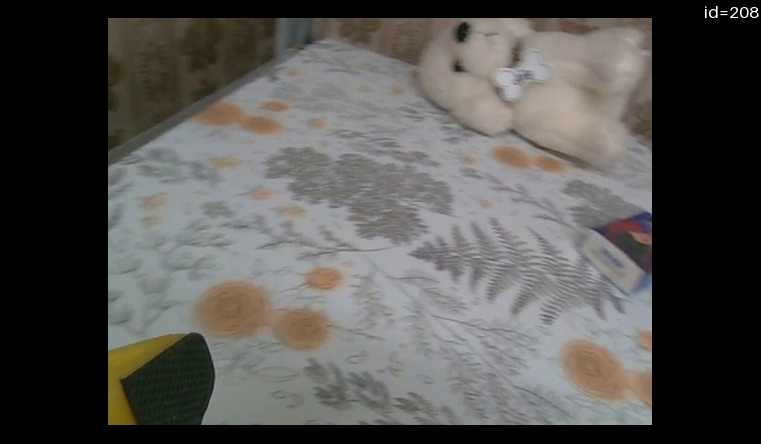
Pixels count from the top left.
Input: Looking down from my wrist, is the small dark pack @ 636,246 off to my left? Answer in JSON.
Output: {"estimate": false}
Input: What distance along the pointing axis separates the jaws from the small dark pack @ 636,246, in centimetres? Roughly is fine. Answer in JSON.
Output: {"estimate_cm": 23}
